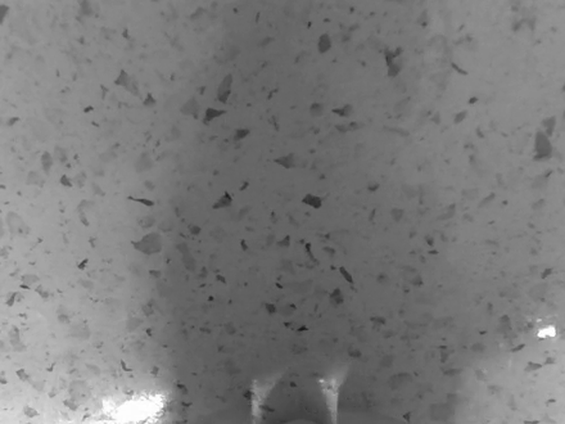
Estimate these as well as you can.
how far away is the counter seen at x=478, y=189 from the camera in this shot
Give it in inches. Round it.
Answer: Approximately 3in
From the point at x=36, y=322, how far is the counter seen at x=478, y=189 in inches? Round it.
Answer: Approximately 3in
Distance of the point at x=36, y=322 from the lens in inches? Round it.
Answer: Approximately 3in
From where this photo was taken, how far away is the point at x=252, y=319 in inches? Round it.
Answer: Approximately 3in
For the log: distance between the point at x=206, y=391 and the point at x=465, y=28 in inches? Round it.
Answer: Approximately 3in
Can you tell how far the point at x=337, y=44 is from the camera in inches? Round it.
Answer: Approximately 3in
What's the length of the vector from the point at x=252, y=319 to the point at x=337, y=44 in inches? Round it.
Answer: Approximately 2in
